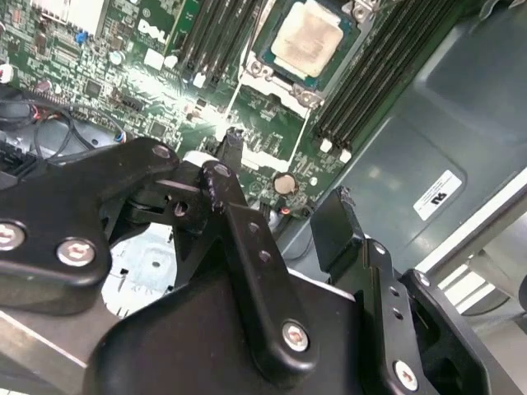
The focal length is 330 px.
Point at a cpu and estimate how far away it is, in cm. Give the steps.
Location: (311, 36)
Endpoints: (281, 24), (333, 55)
Size in pixels = √((333 - 281)² + (55 - 24)²) = 61 px
Real size ≈ 4.4 cm
Distance = focal length × real size / size in pixels = 330 × 4.4 / 61 = 23.8 cm
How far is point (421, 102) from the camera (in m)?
0.242
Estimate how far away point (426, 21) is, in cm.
23.8
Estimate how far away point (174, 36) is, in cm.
21.7
